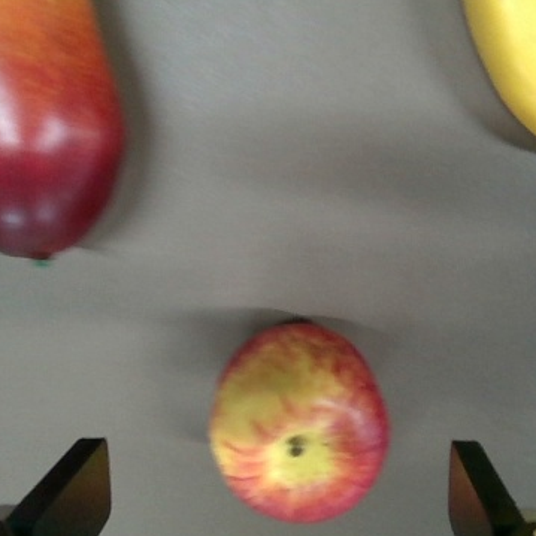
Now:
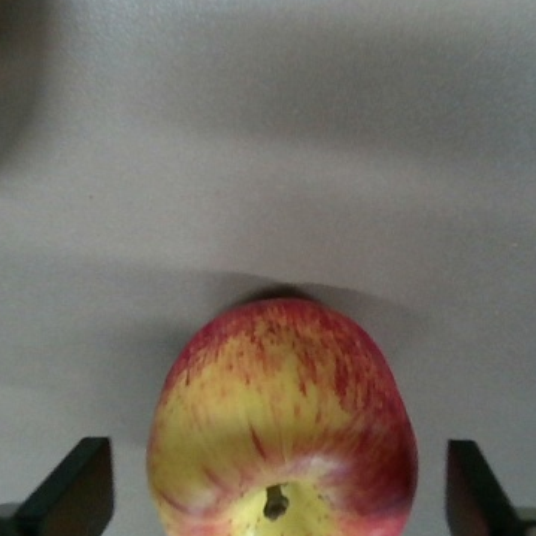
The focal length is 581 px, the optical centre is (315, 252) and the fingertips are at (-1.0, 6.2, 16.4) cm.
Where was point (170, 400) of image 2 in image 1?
[227, 385]
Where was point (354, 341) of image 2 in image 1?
[345, 347]
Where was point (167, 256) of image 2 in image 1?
[221, 295]
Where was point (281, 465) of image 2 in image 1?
[300, 418]
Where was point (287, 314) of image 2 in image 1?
[301, 332]
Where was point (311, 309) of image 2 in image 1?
[316, 329]
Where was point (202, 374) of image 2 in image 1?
[249, 366]
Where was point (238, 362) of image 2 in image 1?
[272, 357]
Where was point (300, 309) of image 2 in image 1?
[310, 329]
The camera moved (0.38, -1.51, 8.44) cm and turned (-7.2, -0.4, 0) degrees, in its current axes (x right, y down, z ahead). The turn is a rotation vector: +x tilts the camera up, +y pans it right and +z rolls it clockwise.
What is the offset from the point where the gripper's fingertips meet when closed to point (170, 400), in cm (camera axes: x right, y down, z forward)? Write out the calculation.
In image 1: (227, 385)
Lens distortion: small
Without the rotation = (227, 385) rotated by (7.2, 0.4, 0) degrees = (233, 310)
Parallax in y = 310 - 400 = -90 px
Pixels from centre = 310 - 252 = 58 px
Depth = (focal length · move down - pixels from centre · move ahead) / parallax = (581 · (-1.51) - 58 · 8.44) / (-90) = (-877.31 - 489.52) / (-90) = -1366.83 / (-90) = 15.2 cm
Right of the camera = (x - centre x) · depth / focal length = (170 - 315) · 15.2 / 581 = -3.8 cm
Down from the camera = (y - centre y) · depth / focal length = (400 - 252) · 15.2 / 581 = 3.9 cm
From the fingertips = (right, down, depth) - fingertips = (-3.8, 3.9, 15.2) - (-1.0, 6.2, 16.4) = (-2.8, -2.3, -1.2) cm
Between the fingers? no
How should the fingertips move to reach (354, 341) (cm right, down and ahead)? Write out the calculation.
In image 1: (345, 347)
Lens distortion: small
Without the rotation = (345, 347) rotated by (7.2, 0.4, 0) degrees = (349, 273)
Parallax in y = 273 - 341 = -68 px
Pixels from centre = 273 - 252 = 21 px
Depth = (focal length · move down - pixels from centre · move ahead) / parallax = (581 · (-1.51) - 21 · 8.44) / (-68) = (-877.31 - 177.24) / (-68) = -1054.55 / (-68) = 15.5 cm
Right of the camera = (x - centre x) · depth / focal length = (354 - 315) · 15.5 / 581 = 1.0 cm
Down from the camera = (y - centre y) · depth / focal length = (341 - 252) · 15.5 / 581 = 2.4 cm
From the fingertips = (right, down, depth) - fingertips = (1.0, 2.4, 15.5) - (-1.0, 6.2, 16.4) = (2.0, -3.8, -0.9) cm
Between the fingers? no
